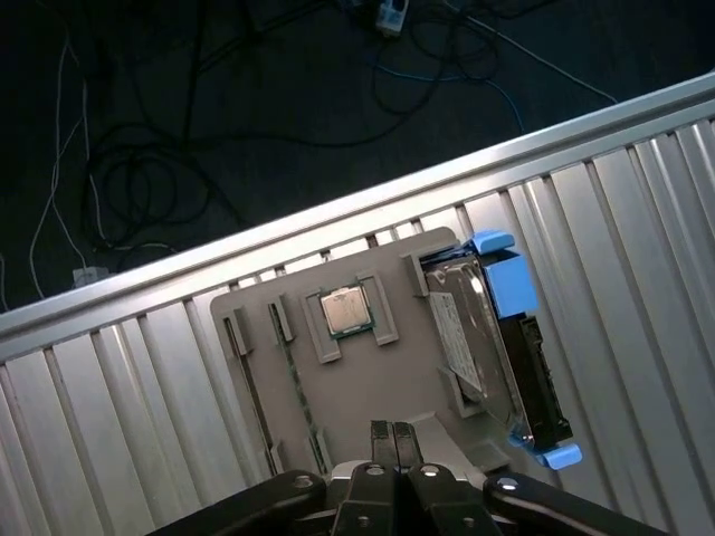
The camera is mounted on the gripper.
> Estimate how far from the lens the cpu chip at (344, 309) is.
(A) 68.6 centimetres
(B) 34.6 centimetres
B
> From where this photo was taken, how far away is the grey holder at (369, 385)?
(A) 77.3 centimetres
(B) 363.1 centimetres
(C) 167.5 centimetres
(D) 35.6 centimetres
D
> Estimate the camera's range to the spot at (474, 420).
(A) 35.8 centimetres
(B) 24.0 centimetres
A
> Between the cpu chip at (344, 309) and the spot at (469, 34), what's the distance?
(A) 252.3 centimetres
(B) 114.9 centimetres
B
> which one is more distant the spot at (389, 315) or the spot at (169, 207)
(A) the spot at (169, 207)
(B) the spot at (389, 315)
A
